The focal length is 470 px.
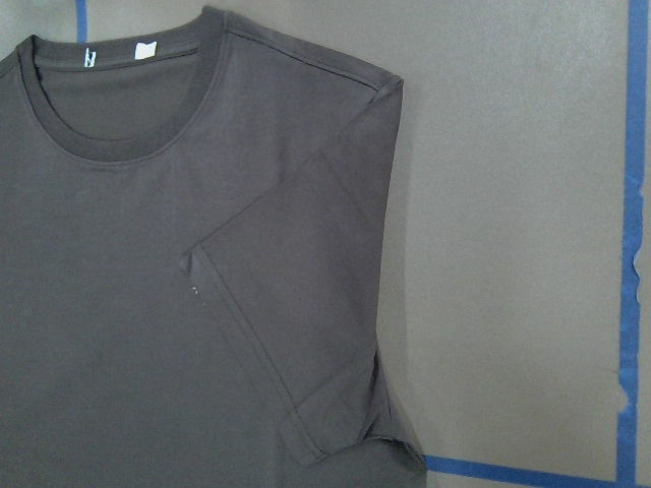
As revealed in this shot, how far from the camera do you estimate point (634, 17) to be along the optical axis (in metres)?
0.272

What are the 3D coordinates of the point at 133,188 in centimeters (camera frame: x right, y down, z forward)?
(-15.3, -4.3, 37.3)

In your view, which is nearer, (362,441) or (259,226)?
(362,441)

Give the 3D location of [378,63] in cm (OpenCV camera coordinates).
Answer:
(3.5, -12.1, 31.9)

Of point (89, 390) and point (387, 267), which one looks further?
point (89, 390)

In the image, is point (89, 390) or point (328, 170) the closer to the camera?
point (328, 170)

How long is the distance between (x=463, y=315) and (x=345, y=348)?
0.265ft

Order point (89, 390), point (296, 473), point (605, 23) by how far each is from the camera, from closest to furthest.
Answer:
point (605, 23)
point (296, 473)
point (89, 390)

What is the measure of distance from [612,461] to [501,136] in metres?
0.204

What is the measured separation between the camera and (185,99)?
0.360m

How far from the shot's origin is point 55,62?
15.56 inches

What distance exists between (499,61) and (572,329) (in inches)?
6.72

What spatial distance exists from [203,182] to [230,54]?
9.7 cm

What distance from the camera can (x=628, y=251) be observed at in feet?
0.895

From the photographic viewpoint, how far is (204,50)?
13.93 inches

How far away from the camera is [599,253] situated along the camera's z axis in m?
0.277

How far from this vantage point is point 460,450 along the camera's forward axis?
0.300 m

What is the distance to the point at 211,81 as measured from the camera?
35.3cm

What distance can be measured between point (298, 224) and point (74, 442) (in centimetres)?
26.5

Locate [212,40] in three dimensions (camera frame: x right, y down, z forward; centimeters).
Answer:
(-8.6, -15.1, 35.1)

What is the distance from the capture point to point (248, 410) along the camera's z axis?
1.119 feet

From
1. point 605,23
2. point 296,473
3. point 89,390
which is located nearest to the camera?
point 605,23
